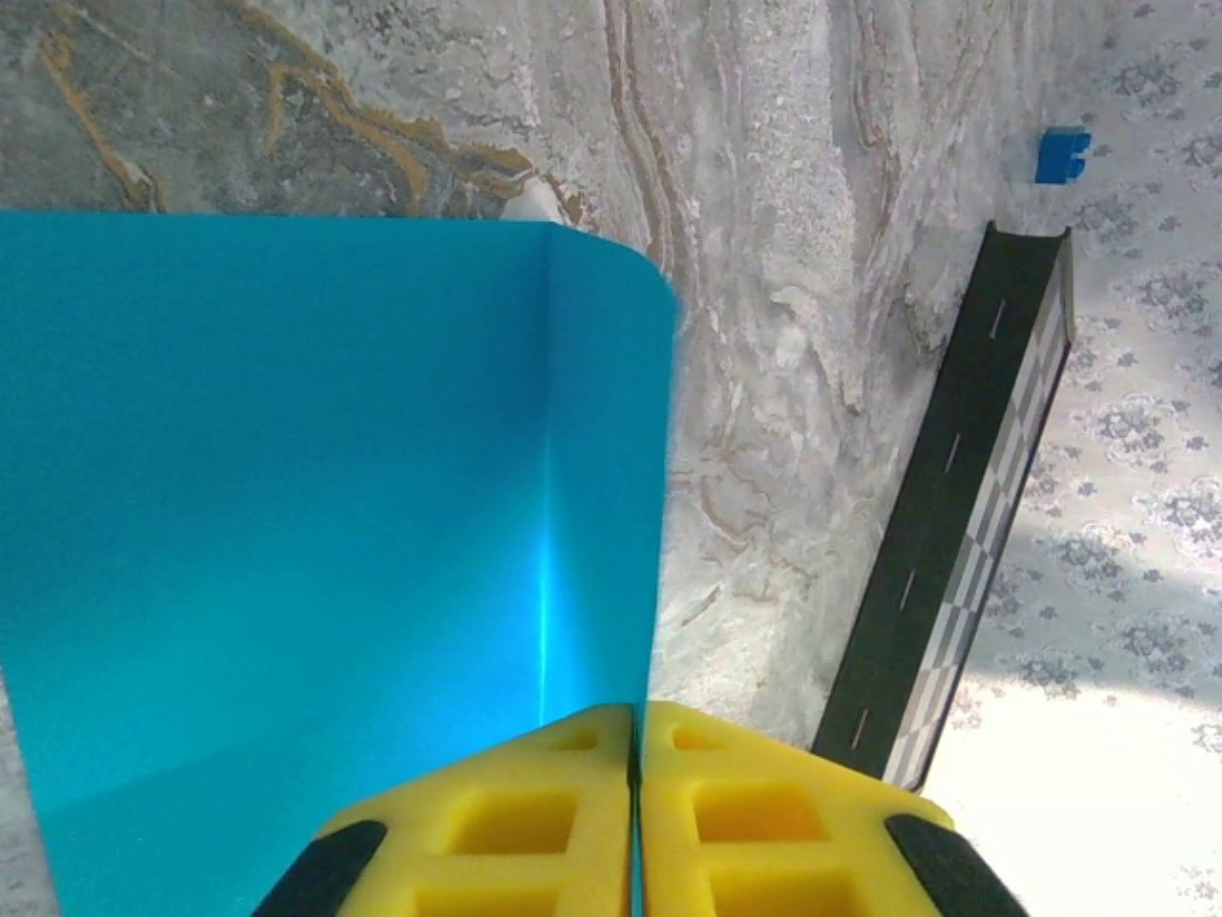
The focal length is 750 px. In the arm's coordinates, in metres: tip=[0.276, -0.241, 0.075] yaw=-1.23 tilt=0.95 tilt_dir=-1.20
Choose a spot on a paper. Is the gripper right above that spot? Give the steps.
Paper: at (325, 497)
Going straight down, the gripper lands at: (345, 587)
Error right in the image ≈ 0.000 m
Error up in the image ≈ 0.017 m
Image right, in the arm's axes = (cos(yaw), sin(yaw)) = (cos(-1.23), sin(-1.23)) = (0.334, -0.942)
Image up, in the arm's axes = (-sin(yaw), cos(yaw)) = (0.942, 0.334)
Move = error right × image right + error up × image up = 0.000 × (0.334, -0.942) + 0.017 × (0.942, 0.334) = (0.016, 0.006) m
New position = tip + move = (0.276, -0.241) + (0.016, 0.006) = (0.292, -0.235) m
Length of the move = √(0.016² + 0.006²) = 0.017 m
Lined up (within 0.02 m)? 0.017 < 0.02, so yes
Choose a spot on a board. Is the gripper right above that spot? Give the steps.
Board: at (955, 516)
Going straight down, the gripper lands at: (345, 587)
Error right in the image ≈ 0.340 m
Error up in the image ≈ -0.126 m (measured in the arm's xy plane; from this camera angle, the point appears above the landing spot)
Image right, in the arm's axes = (cos(yaw), sin(yaw)) = (cos(-1.23), sin(-1.23)) = (0.334, -0.942)
Image up, in the arm's axes = (-sin(yaw), cos(yaw)) = (0.942, 0.334)
Move = error right × image right + error up × image up = 0.340 × (0.334, -0.942) + (-0.126) × (0.942, 0.334) = (-0.005, -0.362) m
New position = tip + move = (0.276, -0.241) + (-0.005, -0.362) = (0.271, -0.603) m
Length of the move = √((-0.005)² + (-0.362)²) = 0.362 m
Lined up (within 0.02 m)? 0.362 ≥ 0.02, so no
